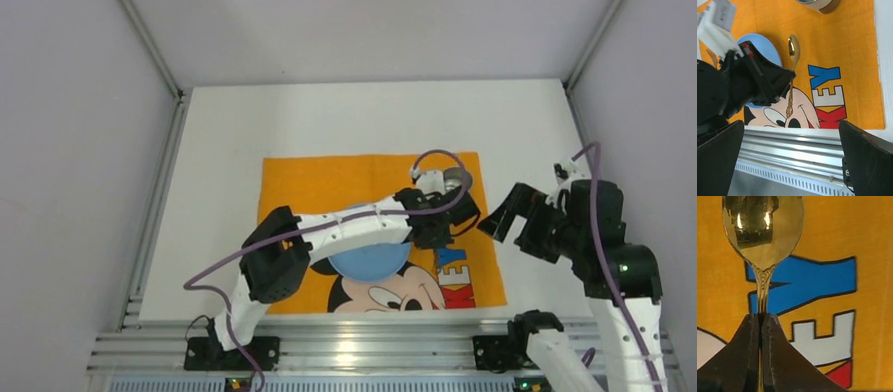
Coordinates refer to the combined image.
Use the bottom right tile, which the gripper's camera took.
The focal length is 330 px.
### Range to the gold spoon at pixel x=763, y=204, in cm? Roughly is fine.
roughly 13 centimeters

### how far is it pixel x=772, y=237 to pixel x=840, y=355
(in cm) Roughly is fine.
roughly 14 centimeters

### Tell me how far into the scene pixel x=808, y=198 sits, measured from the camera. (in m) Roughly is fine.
roughly 0.20 meters

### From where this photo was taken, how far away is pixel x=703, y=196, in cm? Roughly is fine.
roughly 18 centimeters

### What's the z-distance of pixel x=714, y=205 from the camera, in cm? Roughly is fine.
roughly 18 centimeters

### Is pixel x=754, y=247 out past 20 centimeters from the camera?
no

